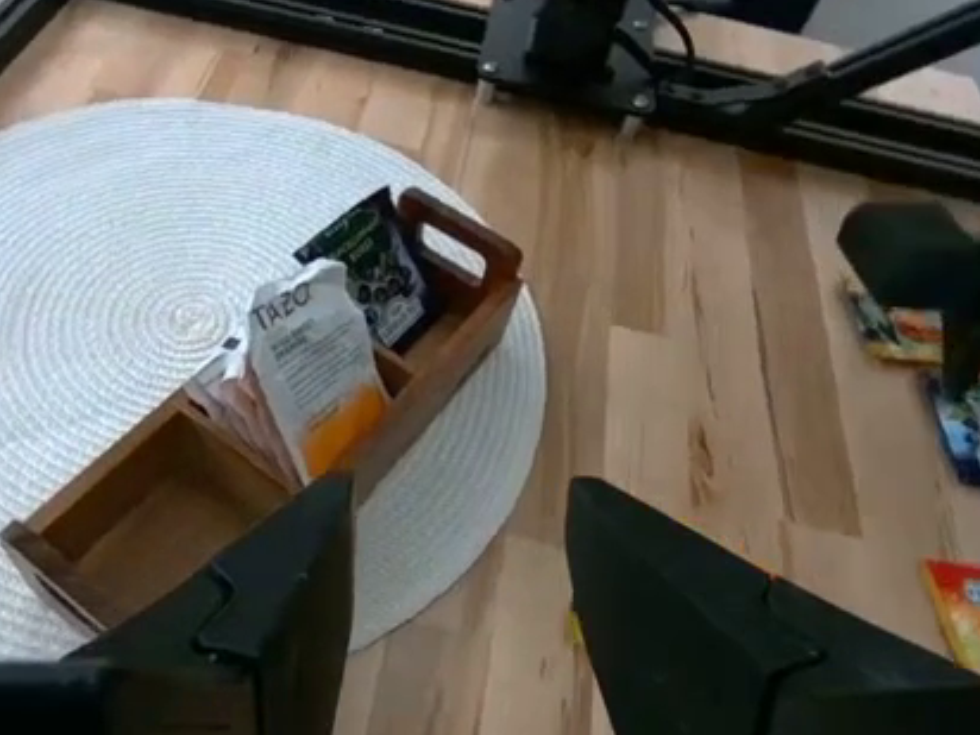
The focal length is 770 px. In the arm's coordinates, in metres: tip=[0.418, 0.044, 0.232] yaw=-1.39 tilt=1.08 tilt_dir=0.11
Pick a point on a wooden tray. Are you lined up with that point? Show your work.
Wooden tray: pixel (177, 491)
Going straight down, the gripper lands: below the image
Offset right in the image: about -0.088 m
Offset up in the image: about 0.129 m
Image right, in the arm's axes = (cos(yaw), sin(yaw)) = (cos(-1.39), sin(-1.39)) = (0.180, -0.984)
Image up, in the arm's axes = (-sin(yaw), cos(yaw)) = (0.984, 0.180)
Move = offset right * image right + offset up * image up = -0.088 * (0.180, -0.984) + 0.129 * (0.984, 0.180) = (0.111, 0.110) m
Goal = tip + move = (0.418, 0.044) + (0.111, 0.110) = (0.529, 0.154) m
Distance to move = sqrt(0.111^2 + 0.110^2) = 0.156 m
Lined up (within 0.02 m)? 0.156 >= 0.02, so no
